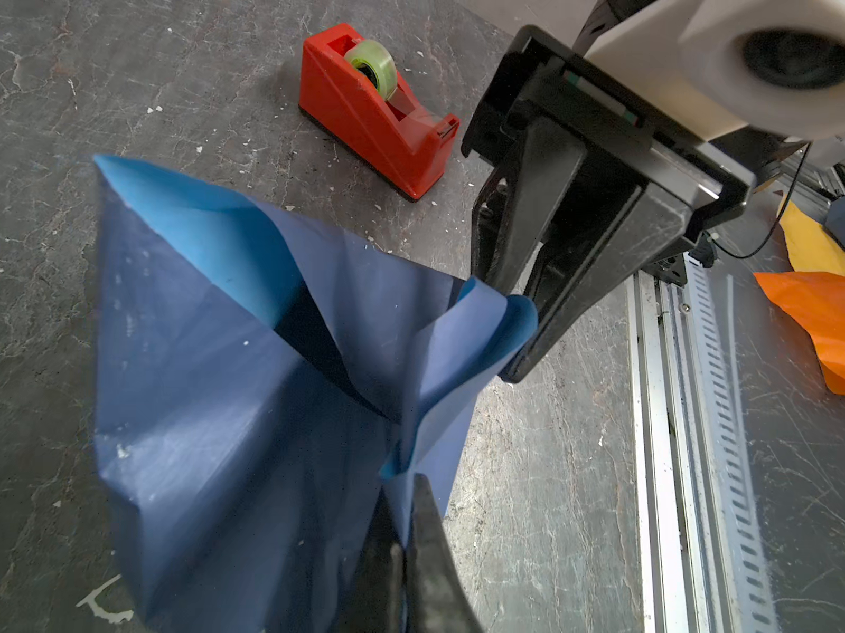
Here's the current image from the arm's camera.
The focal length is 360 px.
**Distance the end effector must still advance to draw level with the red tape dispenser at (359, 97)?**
about 29.3 cm

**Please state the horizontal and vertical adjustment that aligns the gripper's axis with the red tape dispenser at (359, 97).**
left 4.0 cm, then up 9.8 cm

